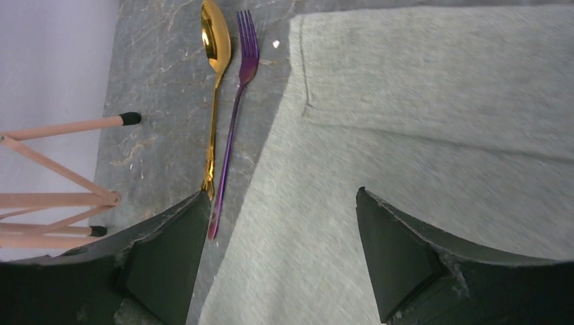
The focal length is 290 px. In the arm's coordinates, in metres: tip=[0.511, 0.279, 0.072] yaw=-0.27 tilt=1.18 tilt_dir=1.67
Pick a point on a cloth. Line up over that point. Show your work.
Cloth: pixel (425, 116)
Going straight down, the gripper lands at: (343, 199)
Error right in the image ≈ 0.055 m
Error up in the image ≈ 0.044 m
Image right, in the arm's axes = (cos(yaw), sin(yaw)) = (cos(-0.27), sin(-0.27)) = (0.964, -0.267)
Image up, in the arm's axes = (-sin(yaw), cos(yaw)) = (0.267, 0.964)
Move = error right × image right + error up × image up = 0.055 × (0.964, -0.267) + 0.044 × (0.267, 0.964) = (0.065, 0.028) m
Target = tip + move = (0.511, 0.279) + (0.065, 0.028) = (0.576, 0.307) m
Distance to move = √(0.065² + 0.028²) = 0.071 m
Lined up before moving (within 0.02 m)? 0.071 ≥ 0.02, so no
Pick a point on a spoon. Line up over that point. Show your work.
Spoon: pixel (216, 38)
Going straight down, the gripper lands at: (343, 199)
Error right in the image ≈ -0.118 m
Error up in the image ≈ 0.154 m
Image right, in the arm's axes = (cos(yaw), sin(yaw)) = (cos(-0.27), sin(-0.27)) = (0.964, -0.267)
Image up, in the arm's axes = (-sin(yaw), cos(yaw)) = (0.267, 0.964)
Move = error right × image right + error up × image up = -0.118 × (0.964, -0.267) + 0.154 × (0.267, 0.964) = (-0.073, 0.180) m
Target = tip + move = (0.511, 0.279) + (-0.073, 0.180) = (0.438, 0.459) m
Distance to move = √((-0.073)² + 0.180²) = 0.194 m
Lined up before moving (within 0.02 m)? 0.194 ≥ 0.02, so no
